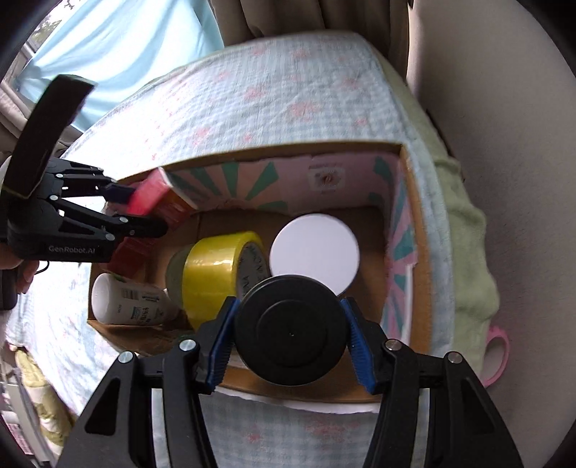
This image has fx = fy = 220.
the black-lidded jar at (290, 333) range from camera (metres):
0.089
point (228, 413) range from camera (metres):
0.185
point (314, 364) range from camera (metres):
0.087
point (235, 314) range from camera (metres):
0.095
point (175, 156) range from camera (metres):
0.313
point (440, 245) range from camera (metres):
0.185
